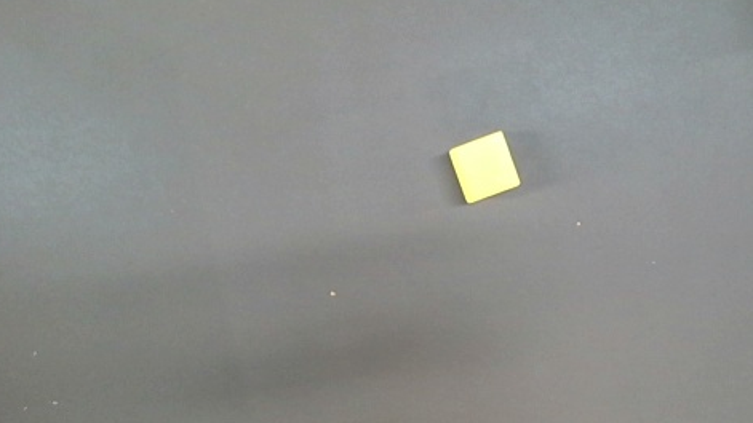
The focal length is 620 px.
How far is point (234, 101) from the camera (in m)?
0.57
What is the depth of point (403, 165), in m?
0.58
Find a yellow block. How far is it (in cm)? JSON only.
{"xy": [485, 168], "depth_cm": 53.3}
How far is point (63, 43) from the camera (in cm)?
56.1
